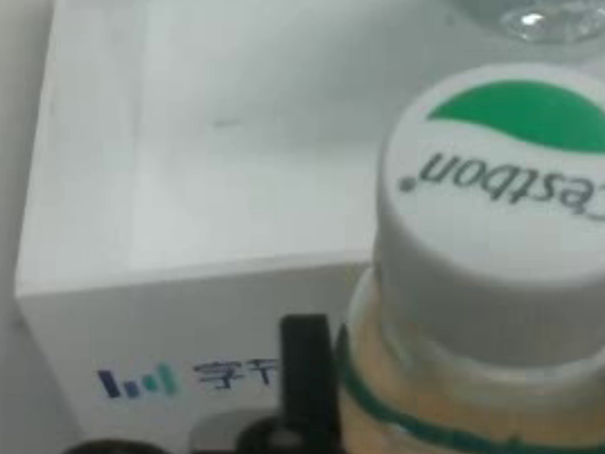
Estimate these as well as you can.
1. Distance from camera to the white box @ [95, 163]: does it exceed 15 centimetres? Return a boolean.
True
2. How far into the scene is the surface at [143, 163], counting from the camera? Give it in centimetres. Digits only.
42.0
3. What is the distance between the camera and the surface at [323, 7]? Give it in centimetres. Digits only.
45.1
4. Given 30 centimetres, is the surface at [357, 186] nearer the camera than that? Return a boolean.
False
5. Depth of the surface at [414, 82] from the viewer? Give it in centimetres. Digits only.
42.6
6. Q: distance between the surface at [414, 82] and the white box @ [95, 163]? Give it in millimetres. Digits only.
111
